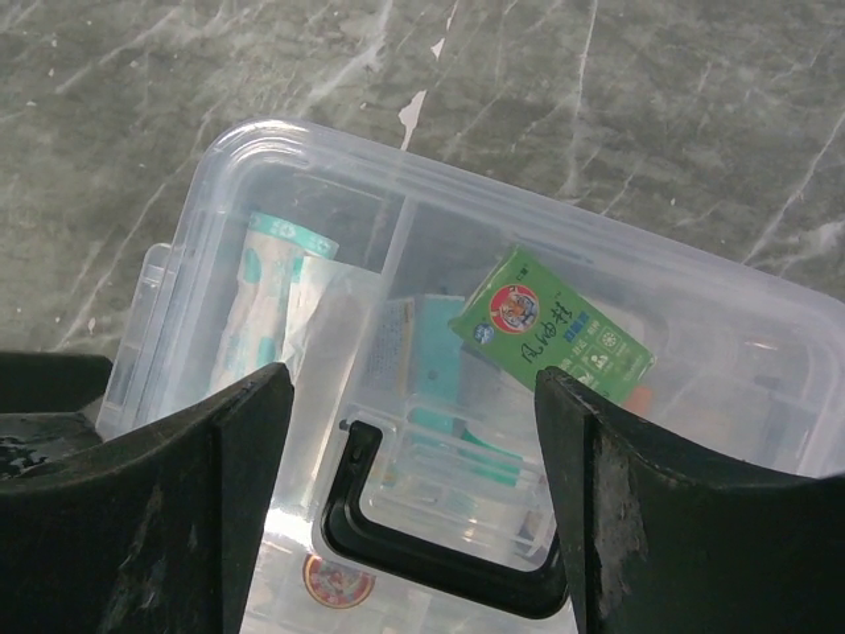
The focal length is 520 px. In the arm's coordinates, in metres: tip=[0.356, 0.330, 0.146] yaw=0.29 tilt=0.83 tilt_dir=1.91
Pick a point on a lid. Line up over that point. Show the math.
Lid: at (330, 254)
Where the gripper would land: (424, 365)
Gap right in the image ≈ -0.029 m
Gap up in the image ≈ 0.034 m
Image right, in the arm's axes = (cos(yaw), sin(yaw)) = (cos(0.29), sin(0.29)) = (0.958, 0.286)
Image up, in the arm's axes = (-sin(yaw), cos(yaw)) = (-0.286, 0.958)
Move = gap right × image right + gap up × image up = -0.029 × (0.958, 0.286) + 0.034 × (-0.286, 0.958) = (-0.038, 0.024) m
Goal = tip + move = (0.356, 0.330) + (-0.038, 0.024) = (0.318, 0.354) m
Length of the move = √((-0.038)² + 0.024²) = 0.045 m
Already lined up (within 0.02 m)? 0.045 ≥ 0.02, so no
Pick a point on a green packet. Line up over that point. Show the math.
Green packet: at (523, 317)
Where the gripper would land: (424, 365)
Gap right in the image ≈ 0.031 m
Gap up in the image ≈ 0.015 m
Image right, in the arm's axes = (cos(yaw), sin(yaw)) = (cos(0.29), sin(0.29)) = (0.958, 0.286)
Image up, in the arm's axes = (-sin(yaw), cos(yaw)) = (-0.286, 0.958)
Move = gap right × image right + gap up × image up = 0.031 × (0.958, 0.286) + 0.015 × (-0.286, 0.958) = (0.025, 0.023) m
Goal = tip + move = (0.356, 0.330) + (0.025, 0.023) = (0.381, 0.353) m
Length of the move = √(0.025² + 0.023²) = 0.034 m
Already lined up (within 0.02 m)? 0.034 ≥ 0.02, so no
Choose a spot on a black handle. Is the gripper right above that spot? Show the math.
Black handle: at (532, 595)
Where the gripper would land: (424, 365)
Gap right in the image ≈ 0.034 m
Gap up in the image ≈ -0.069 m
Image right, in the arm's axes = (cos(yaw), sin(yaw)) = (cos(0.29), sin(0.29)) = (0.958, 0.286)
Image up, in the arm's axes = (-sin(yaw), cos(yaw)) = (-0.286, 0.958)
Move = gap right × image right + gap up × image up = 0.034 × (0.958, 0.286) + (-0.069) × (-0.286, 0.958) = (0.052, -0.056) m
Goal = tip + move = (0.356, 0.330) + (0.052, -0.056) = (0.408, 0.274) m
Length of the move = √(0.052² + (-0.056)²) = 0.076 m
Lined up (within 0.02 m)? 0.076 ≥ 0.02, so no
